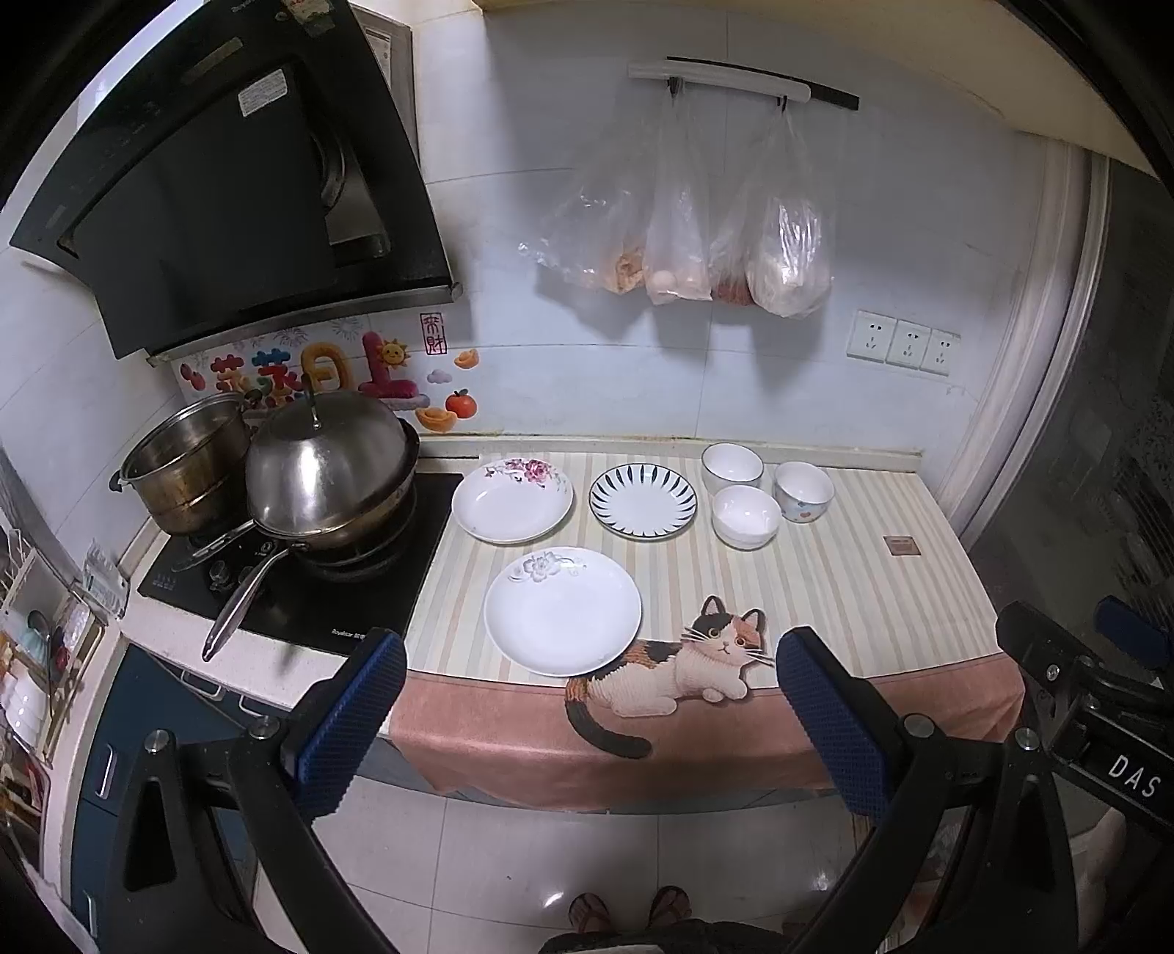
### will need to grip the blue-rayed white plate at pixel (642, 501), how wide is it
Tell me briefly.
Roughly 184 millimeters.

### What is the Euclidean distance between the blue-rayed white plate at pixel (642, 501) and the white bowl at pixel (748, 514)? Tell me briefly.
Roughly 183 millimeters.

